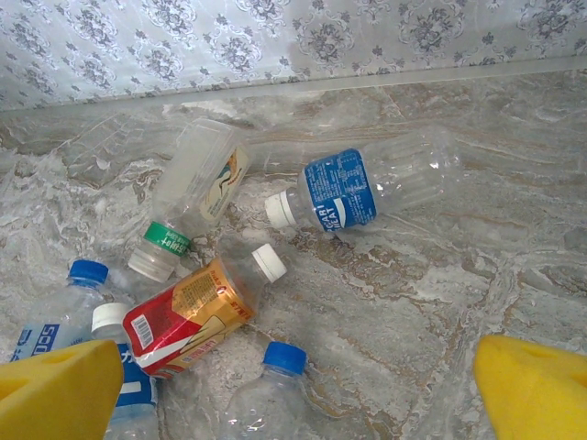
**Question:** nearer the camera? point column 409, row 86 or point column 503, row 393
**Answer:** In the depth comparison of point column 409, row 86 and point column 503, row 393, the closer one is point column 503, row 393.

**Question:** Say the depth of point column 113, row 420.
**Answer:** Measured from the camera, point column 113, row 420 is 9.7 in away.

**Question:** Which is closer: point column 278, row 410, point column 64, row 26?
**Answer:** Between point column 278, row 410 and point column 64, row 26, the one more in the foreground is point column 278, row 410.

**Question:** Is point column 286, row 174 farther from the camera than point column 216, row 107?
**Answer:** No.

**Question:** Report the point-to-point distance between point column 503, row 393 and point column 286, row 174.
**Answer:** A straight line from point column 503, row 393 to point column 286, row 174 would be 12.5 in long.

